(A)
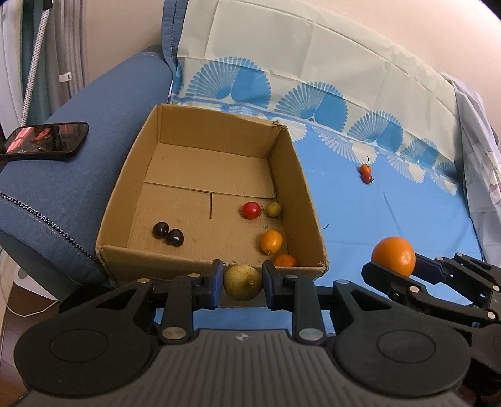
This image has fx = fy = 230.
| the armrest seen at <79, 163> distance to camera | 26 centimetres. |
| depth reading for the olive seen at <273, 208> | 42 centimetres. |
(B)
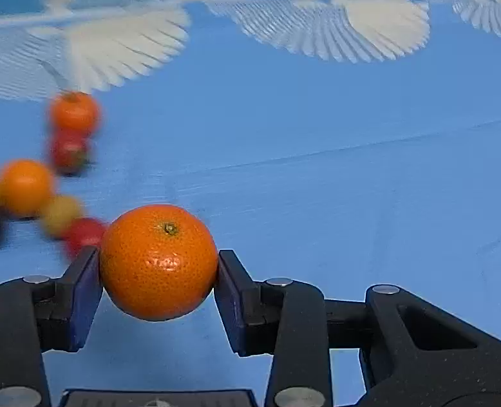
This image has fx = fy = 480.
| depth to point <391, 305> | 9 centimetres. |
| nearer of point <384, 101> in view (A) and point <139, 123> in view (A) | Point <139, 123> in view (A). |
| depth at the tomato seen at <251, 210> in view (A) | 41 centimetres. |
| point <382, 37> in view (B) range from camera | 48 centimetres. |
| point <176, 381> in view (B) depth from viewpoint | 22 centimetres. |
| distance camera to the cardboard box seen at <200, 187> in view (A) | 44 centimetres. |
